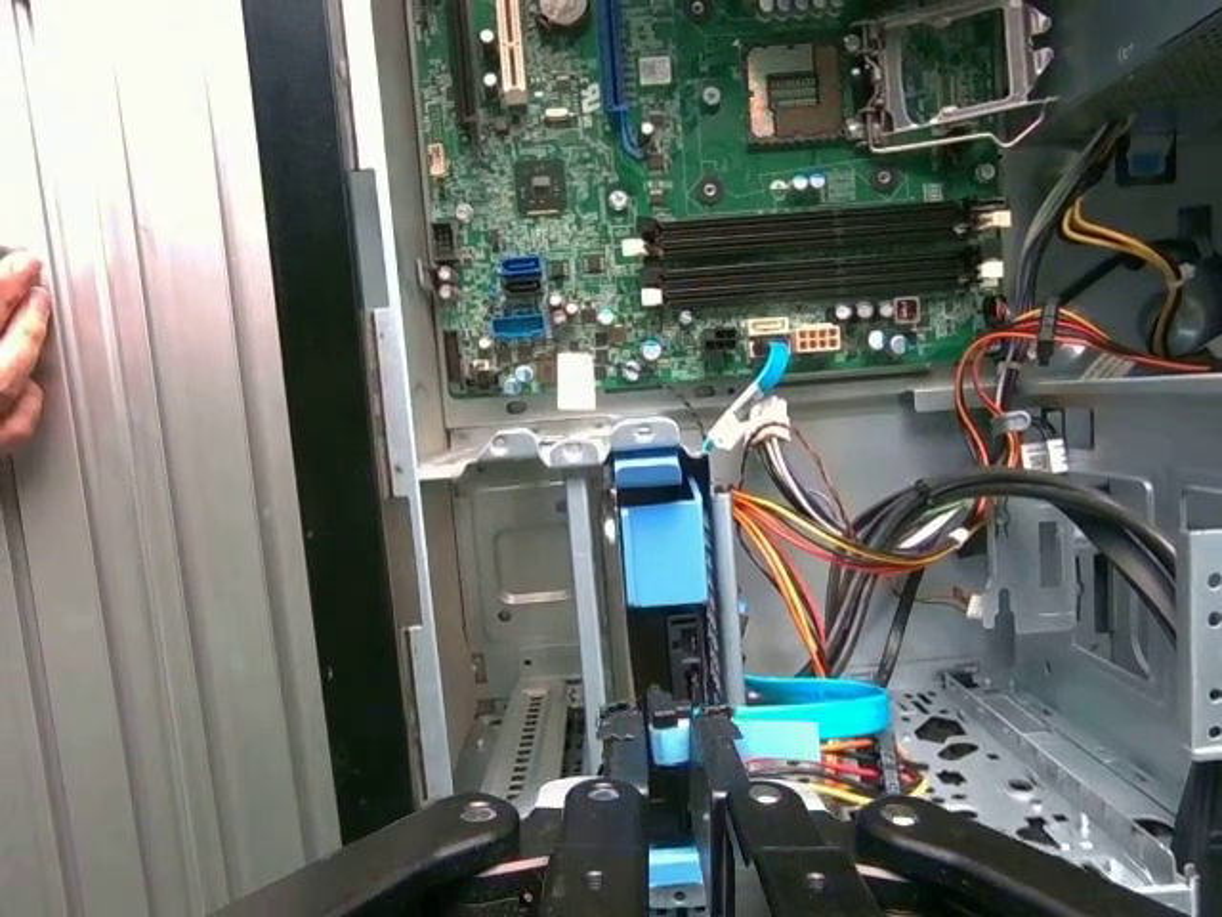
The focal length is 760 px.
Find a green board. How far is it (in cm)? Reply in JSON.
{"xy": [690, 65], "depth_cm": 31.7}
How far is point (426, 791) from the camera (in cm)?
18.7
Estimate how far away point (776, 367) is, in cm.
28.4
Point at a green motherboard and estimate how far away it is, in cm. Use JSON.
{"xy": [663, 199], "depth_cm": 31.9}
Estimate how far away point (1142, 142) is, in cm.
33.0
